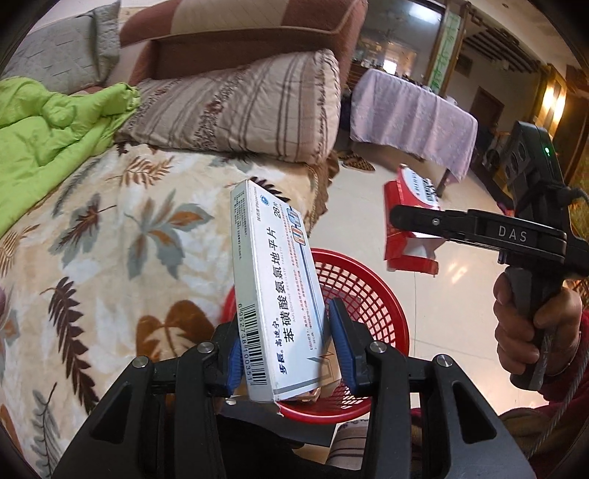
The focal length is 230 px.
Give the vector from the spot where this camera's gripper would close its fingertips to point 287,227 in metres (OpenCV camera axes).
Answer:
(-0.003, -0.045, -0.002)

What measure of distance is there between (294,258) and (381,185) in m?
1.534

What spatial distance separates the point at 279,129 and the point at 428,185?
1.048ft

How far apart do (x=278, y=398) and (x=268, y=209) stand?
0.300 feet

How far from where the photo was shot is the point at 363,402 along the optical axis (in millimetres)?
175

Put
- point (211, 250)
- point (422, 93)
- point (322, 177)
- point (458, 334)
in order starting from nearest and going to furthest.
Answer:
point (211, 250)
point (322, 177)
point (458, 334)
point (422, 93)

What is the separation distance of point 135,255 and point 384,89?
5.768 feet

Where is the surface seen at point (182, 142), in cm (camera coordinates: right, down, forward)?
(-25.6, -23.9, 44.0)

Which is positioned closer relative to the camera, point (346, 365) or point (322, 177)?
point (346, 365)

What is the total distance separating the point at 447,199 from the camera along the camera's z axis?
5.189 ft

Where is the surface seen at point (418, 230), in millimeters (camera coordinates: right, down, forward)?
(94, -11, 151)

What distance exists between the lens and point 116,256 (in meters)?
0.230

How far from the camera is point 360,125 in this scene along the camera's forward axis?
1492 mm

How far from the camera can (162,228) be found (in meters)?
0.280

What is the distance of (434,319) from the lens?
2.539ft

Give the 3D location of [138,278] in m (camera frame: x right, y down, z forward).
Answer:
(-0.180, 0.039, 0.218)

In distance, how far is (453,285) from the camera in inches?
36.45

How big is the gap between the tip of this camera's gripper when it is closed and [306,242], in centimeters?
3.8

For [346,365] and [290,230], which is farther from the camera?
[290,230]

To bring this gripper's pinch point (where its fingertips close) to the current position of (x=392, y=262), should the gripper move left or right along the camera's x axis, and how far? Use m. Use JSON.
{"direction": "right", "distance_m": 0.082}

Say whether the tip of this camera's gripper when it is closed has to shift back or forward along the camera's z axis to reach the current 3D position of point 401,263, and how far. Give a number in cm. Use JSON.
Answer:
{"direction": "forward", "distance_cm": 3.7}

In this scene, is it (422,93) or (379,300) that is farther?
(422,93)

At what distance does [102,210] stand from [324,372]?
41.5cm

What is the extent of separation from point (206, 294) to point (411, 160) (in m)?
2.419

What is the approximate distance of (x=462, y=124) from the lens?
3.803ft

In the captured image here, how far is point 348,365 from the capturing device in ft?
0.246

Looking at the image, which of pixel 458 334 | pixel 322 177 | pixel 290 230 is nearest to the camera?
pixel 290 230
